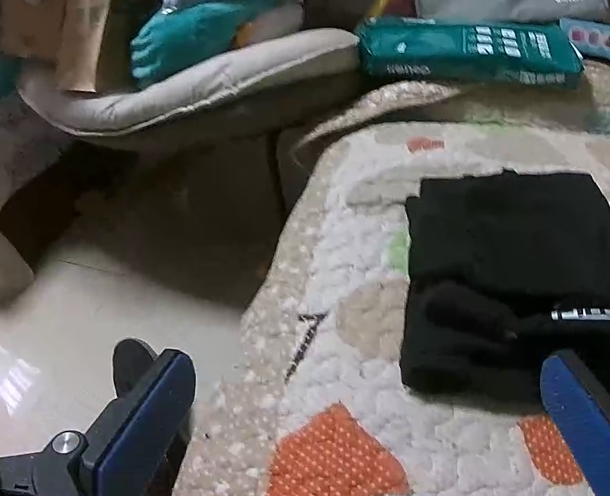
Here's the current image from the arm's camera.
(1) Is point <570, 261> more distant from the camera than 30 cm? Reply YES or NO.
Solution: NO
(2) which is deeper point <235, 35> or point <401, 330>
Reply in plain English.
Solution: Given point <235, 35> and point <401, 330>, the farther one from the lens is point <235, 35>.
(3) Give me the direct distance from point <189, 198> to point <541, 488>. A rough figure will do. Reply in plain English.
Solution: As the crow flies, point <189, 198> to point <541, 488> is 107 cm.
